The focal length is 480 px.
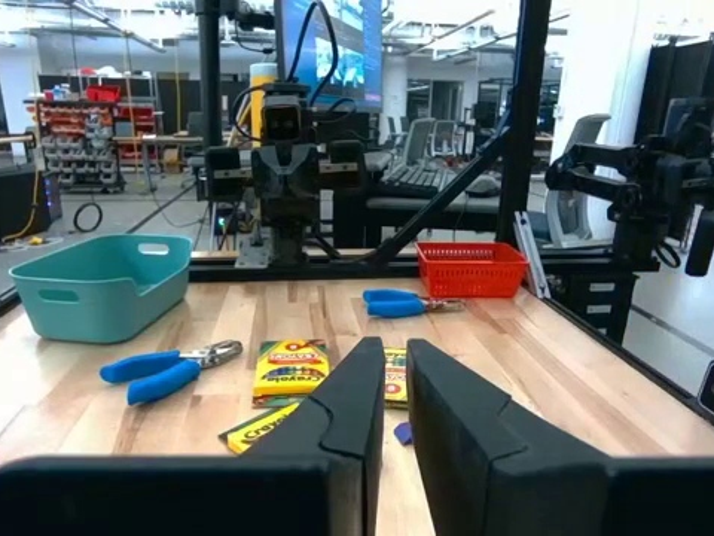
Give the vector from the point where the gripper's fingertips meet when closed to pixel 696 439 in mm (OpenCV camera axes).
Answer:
(275, 123, 291)

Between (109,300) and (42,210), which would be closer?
(109,300)

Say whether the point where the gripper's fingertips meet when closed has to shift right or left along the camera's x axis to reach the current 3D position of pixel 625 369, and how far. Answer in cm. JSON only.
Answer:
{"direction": "right", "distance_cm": 27.4}

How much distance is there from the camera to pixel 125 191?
394.1 cm

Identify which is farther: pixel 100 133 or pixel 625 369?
pixel 100 133

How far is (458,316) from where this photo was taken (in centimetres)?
61.0

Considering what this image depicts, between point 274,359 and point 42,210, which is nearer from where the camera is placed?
point 274,359

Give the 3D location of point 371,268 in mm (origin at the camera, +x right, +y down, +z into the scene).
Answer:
(22, 1, 766)

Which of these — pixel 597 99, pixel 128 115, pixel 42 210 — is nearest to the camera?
pixel 597 99

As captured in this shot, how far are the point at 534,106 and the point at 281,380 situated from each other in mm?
568

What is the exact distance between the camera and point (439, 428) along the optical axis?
0.257 ft

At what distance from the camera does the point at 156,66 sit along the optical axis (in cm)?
378.9

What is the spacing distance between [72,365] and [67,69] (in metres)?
4.252

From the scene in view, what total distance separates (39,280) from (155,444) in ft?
0.806

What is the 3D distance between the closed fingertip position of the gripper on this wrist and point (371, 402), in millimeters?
37

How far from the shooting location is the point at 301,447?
6.0 cm

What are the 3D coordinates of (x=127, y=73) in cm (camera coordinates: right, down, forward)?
(-176.4, -148.8, 365.8)

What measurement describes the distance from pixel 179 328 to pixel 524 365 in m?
0.385

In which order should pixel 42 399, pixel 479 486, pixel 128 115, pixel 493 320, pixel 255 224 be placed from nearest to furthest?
pixel 479 486 < pixel 42 399 < pixel 493 320 < pixel 255 224 < pixel 128 115

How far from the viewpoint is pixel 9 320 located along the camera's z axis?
54.4 cm

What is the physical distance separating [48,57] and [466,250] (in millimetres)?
4291

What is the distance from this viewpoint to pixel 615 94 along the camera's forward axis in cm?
290.9

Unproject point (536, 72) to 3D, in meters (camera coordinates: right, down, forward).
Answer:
(0.265, -0.289, 0.714)

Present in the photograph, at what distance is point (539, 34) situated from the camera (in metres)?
0.695

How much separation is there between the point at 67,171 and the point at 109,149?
1.266 feet

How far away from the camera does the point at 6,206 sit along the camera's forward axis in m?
3.136

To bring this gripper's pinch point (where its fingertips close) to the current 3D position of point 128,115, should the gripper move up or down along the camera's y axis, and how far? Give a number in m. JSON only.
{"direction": "up", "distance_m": 1.209}
